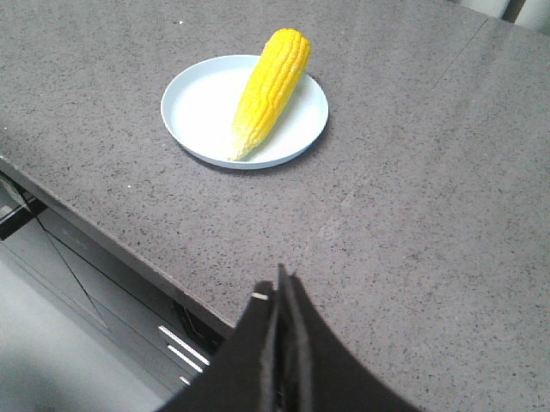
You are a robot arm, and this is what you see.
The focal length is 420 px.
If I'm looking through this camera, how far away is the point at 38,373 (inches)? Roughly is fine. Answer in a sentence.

Relative to the camera, the point at 38,373 sits at a depth of 43 inches.

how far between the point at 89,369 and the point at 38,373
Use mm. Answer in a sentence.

The distance from the point at 89,369 to the point at 38,373 is 129 millimeters.

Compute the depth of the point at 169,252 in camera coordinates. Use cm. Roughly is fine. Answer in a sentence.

Measured from the camera, the point at 169,252 is 37 centimeters away.

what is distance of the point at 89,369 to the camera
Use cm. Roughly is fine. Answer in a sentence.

The point at 89,369 lies at roughly 111 centimeters from the camera.

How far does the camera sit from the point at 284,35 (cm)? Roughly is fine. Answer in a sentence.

The camera is separated from the point at 284,35 by 48 centimeters.

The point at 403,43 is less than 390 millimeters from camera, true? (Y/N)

N

